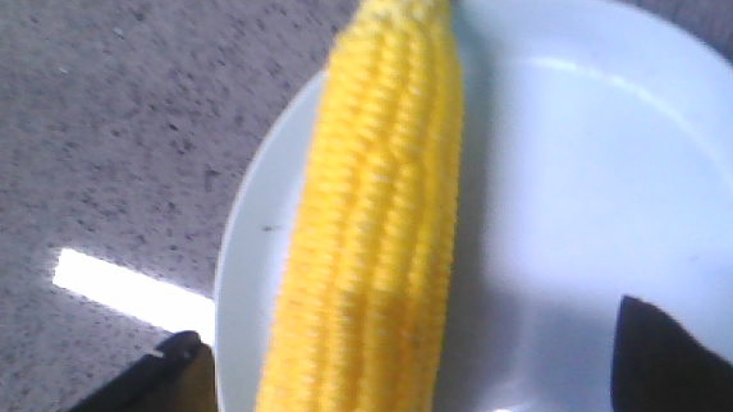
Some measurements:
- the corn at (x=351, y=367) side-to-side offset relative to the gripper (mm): left by 17
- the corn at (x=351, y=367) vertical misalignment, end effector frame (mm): down by 28
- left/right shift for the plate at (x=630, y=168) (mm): right by 60
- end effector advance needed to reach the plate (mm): 73
